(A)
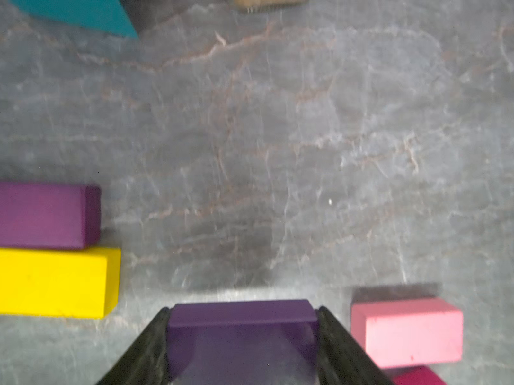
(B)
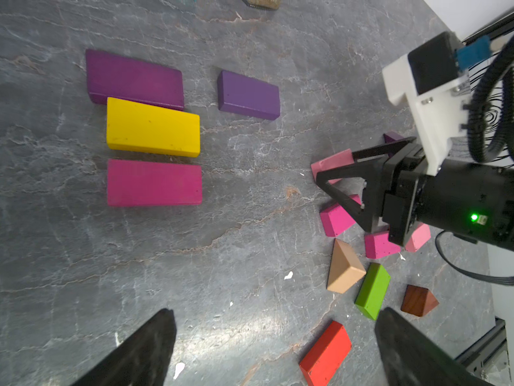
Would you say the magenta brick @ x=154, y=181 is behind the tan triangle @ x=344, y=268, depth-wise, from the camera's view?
Nope

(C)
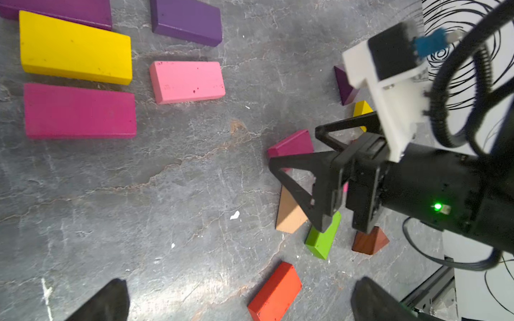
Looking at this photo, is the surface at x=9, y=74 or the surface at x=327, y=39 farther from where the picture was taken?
The surface at x=327, y=39

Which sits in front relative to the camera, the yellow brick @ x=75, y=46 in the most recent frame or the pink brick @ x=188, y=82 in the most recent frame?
The yellow brick

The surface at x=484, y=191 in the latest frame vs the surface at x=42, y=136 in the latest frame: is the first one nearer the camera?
Nope

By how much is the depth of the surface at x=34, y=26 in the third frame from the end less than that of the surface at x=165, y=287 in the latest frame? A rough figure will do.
0.08m

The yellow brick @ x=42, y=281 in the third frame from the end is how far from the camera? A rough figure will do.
Approximately 0.10m

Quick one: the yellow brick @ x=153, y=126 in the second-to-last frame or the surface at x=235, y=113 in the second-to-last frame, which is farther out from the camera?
The surface at x=235, y=113 in the second-to-last frame

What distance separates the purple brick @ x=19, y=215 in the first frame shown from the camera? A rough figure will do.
Approximately 0.09m

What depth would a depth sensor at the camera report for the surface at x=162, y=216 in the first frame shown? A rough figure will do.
Approximately 0.12m

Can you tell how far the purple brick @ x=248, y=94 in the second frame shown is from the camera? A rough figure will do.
Approximately 0.20m

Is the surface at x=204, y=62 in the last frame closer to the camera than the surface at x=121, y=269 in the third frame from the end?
Nope

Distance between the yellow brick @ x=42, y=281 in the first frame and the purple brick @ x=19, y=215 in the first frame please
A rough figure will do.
Approximately 0.03m

